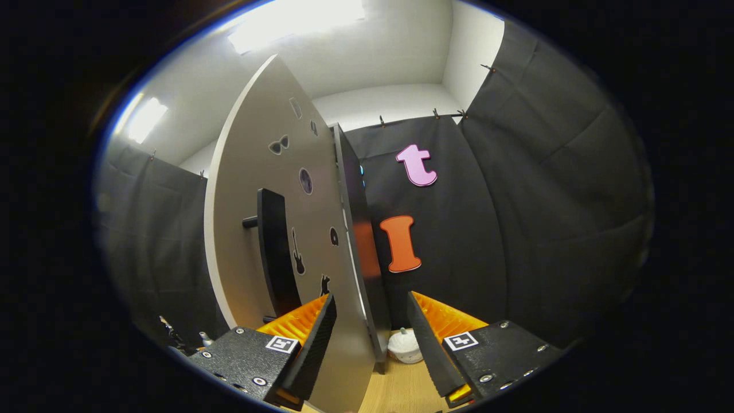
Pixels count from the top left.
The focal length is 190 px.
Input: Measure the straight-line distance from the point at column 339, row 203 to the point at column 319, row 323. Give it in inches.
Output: 13.2
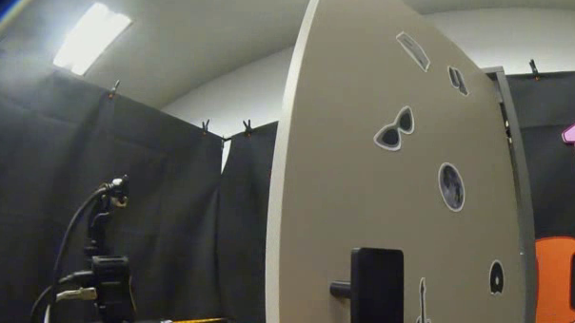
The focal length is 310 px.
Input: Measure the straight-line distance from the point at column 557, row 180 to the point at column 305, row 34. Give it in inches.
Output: 31.4
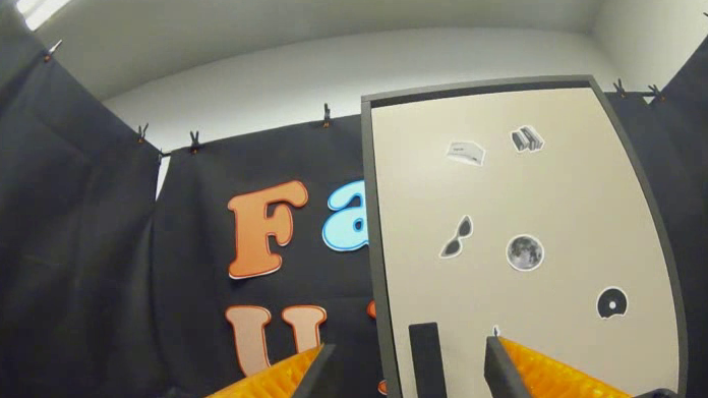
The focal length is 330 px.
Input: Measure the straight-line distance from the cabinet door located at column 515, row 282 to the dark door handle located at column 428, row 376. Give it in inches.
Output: 5.9
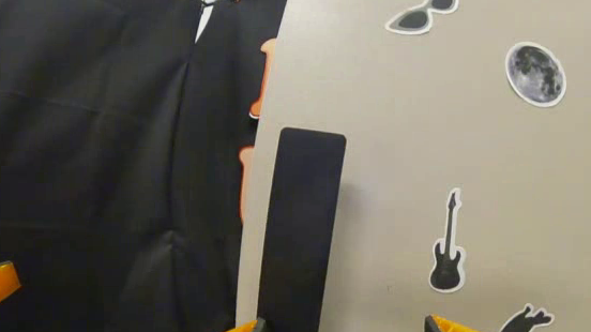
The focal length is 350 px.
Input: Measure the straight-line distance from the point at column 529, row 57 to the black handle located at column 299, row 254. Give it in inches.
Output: 7.5
